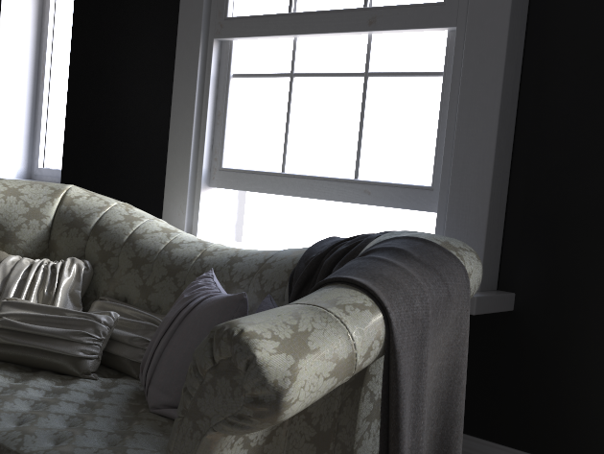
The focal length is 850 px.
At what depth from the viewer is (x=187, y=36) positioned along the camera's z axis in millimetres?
4243

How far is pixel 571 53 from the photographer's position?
308cm

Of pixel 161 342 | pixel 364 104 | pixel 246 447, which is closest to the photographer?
pixel 246 447

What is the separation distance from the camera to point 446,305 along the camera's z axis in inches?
85.0

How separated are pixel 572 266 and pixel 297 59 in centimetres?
159

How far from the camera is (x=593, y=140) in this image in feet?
9.90

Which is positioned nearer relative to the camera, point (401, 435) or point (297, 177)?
point (401, 435)

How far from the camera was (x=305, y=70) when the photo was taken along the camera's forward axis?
3.88m

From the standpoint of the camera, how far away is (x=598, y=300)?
2991 millimetres

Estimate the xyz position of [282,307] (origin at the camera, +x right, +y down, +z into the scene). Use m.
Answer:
(-0.05, 0.19, 1.96)

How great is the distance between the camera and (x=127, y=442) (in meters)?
2.49

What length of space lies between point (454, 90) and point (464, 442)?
4.50 ft

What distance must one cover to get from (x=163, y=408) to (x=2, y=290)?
1149mm

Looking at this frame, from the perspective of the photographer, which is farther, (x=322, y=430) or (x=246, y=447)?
(x=322, y=430)

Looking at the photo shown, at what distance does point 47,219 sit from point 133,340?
0.92 metres

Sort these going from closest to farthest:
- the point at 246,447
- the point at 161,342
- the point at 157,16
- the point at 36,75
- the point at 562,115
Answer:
the point at 246,447 < the point at 161,342 < the point at 562,115 < the point at 157,16 < the point at 36,75

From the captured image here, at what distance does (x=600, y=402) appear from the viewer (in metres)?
2.98

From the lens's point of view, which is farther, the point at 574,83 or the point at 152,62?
the point at 152,62

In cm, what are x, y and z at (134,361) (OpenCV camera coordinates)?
(-63, 51, 322)

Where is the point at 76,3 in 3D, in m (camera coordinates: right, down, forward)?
(-1.34, -1.33, 5.11)

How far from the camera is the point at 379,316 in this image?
6.40 feet

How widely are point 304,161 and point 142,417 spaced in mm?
1547

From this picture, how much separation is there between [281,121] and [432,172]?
34.9 inches
